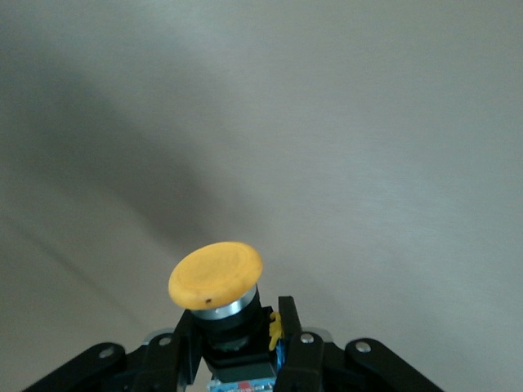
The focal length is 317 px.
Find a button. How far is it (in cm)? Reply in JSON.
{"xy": [215, 274], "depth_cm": 12.8}
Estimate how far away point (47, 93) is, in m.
0.239
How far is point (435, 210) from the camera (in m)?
0.252
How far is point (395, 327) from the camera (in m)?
0.271
